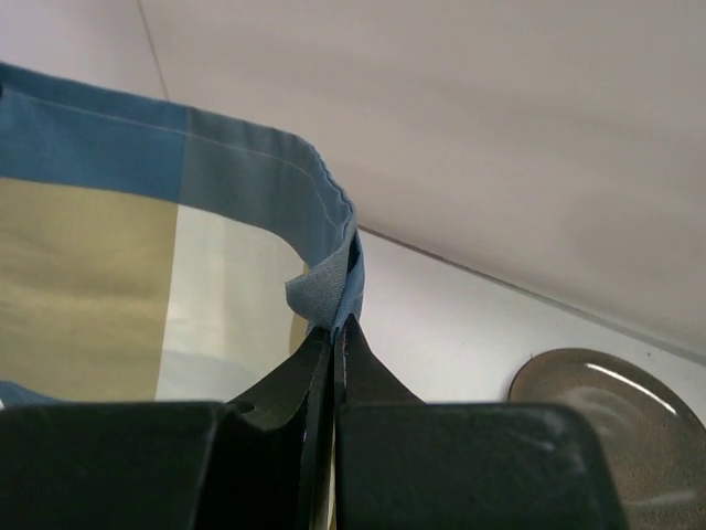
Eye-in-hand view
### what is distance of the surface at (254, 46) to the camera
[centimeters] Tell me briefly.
That's 71.1 centimetres.

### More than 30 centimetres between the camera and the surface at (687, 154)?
Yes

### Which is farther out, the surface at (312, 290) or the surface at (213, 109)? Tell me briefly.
My answer is the surface at (213, 109).

